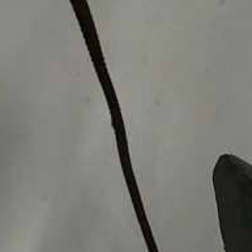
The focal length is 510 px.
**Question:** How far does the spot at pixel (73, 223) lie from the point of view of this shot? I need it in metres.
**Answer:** Maybe 0.292 metres.

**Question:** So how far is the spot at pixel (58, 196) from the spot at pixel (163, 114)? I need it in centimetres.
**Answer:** It comes to 8.5 centimetres.

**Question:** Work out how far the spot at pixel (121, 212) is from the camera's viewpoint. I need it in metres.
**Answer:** 0.301 metres or so.

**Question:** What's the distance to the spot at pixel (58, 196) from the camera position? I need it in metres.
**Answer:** The camera is 0.295 metres from the spot at pixel (58, 196).

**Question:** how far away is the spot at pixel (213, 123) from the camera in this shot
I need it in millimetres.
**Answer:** Close to 330 millimetres.

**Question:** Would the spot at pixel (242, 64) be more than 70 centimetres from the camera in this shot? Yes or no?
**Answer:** no

